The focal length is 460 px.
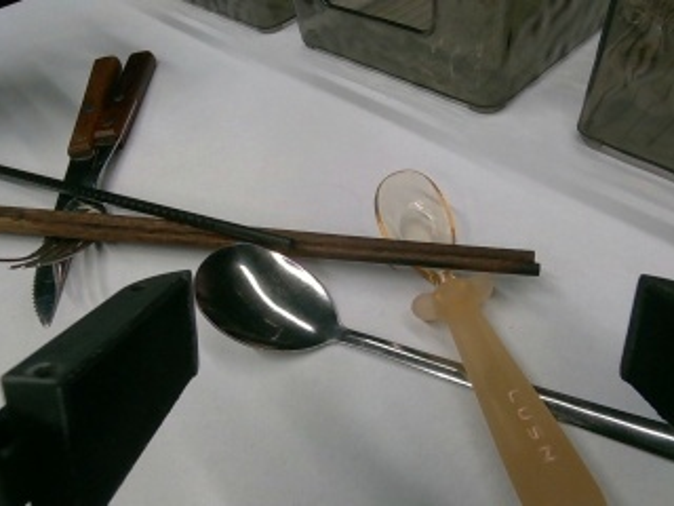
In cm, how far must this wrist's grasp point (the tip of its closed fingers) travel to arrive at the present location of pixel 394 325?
4.4

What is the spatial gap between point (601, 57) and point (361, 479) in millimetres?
168

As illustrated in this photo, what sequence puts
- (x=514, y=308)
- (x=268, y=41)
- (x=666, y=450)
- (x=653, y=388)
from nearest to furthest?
(x=653, y=388) < (x=666, y=450) < (x=514, y=308) < (x=268, y=41)

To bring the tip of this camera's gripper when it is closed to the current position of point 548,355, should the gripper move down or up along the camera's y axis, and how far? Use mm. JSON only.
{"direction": "down", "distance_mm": 25}

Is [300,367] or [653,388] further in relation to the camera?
[300,367]

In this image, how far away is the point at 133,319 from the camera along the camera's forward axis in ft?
0.224

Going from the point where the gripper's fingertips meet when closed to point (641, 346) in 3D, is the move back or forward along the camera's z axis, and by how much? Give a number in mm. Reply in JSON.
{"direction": "back", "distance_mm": 32}

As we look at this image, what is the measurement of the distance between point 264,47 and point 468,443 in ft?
0.901

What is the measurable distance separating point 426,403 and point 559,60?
0.194 m

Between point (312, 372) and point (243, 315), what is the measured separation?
0.029 meters

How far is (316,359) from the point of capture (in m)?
0.150

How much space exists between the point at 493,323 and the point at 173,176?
16.8 cm

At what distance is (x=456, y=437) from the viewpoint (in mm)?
126

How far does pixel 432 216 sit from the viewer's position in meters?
0.180

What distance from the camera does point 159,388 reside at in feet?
0.241

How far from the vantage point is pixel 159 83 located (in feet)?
0.984

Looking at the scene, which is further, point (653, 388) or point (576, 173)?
point (576, 173)

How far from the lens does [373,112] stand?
0.766ft

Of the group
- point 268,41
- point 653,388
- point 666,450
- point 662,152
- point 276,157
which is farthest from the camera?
point 268,41

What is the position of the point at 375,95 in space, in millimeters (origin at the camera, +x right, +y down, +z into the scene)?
(21, -84, 243)

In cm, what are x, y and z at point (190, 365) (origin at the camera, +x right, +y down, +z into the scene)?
(-2.6, 2.0, 8.4)

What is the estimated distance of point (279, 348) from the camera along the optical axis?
15.0 cm

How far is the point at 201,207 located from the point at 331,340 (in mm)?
98

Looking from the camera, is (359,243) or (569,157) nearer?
(359,243)

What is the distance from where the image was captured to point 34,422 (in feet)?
0.179

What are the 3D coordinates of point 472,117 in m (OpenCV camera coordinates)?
(0.065, -0.065, 0.216)

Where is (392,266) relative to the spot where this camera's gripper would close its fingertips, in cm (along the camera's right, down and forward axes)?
(0.6, -0.2, 5.6)
